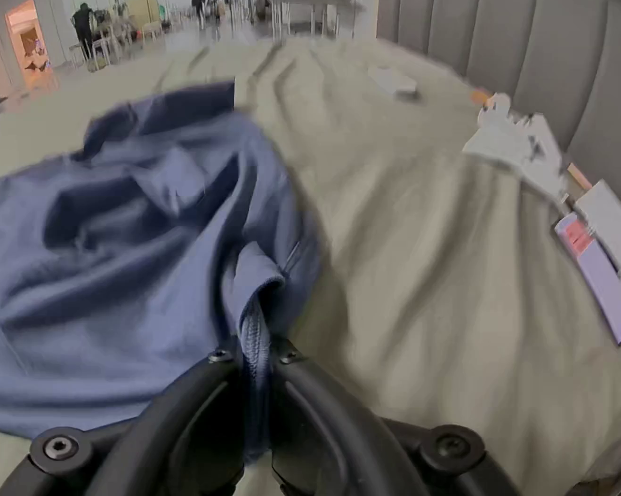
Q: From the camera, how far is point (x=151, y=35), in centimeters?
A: approximately 405.6 centimeters
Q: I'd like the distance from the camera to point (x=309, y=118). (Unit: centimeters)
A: approximately 29.8 centimeters
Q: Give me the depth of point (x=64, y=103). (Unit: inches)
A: approximately 14.8 inches
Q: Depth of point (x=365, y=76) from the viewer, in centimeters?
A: approximately 43.0 centimeters
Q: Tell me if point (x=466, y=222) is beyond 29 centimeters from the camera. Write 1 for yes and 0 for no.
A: 0
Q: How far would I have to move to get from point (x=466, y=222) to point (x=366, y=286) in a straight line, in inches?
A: approximately 4.6 inches
